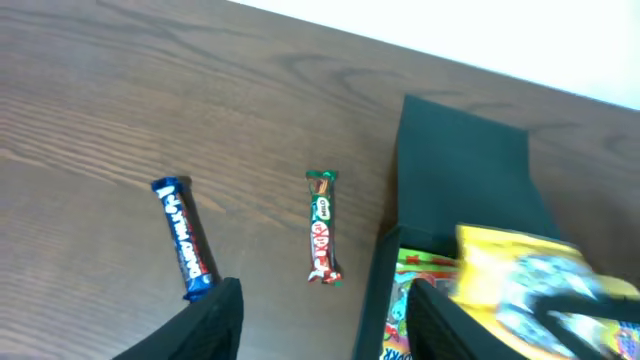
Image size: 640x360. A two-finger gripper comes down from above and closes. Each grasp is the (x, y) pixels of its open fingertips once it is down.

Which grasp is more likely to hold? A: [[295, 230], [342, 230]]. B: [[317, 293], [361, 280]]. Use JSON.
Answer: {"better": "A", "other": "slips"}

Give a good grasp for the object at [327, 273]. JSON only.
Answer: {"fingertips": [[300, 227], [337, 227]]}

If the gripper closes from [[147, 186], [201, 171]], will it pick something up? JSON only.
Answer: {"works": false, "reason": "off_balance"}

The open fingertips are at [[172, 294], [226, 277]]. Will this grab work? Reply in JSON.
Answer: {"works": false, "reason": "off_balance"}

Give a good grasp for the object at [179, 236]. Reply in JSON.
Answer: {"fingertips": [[166, 242], [205, 227]]}

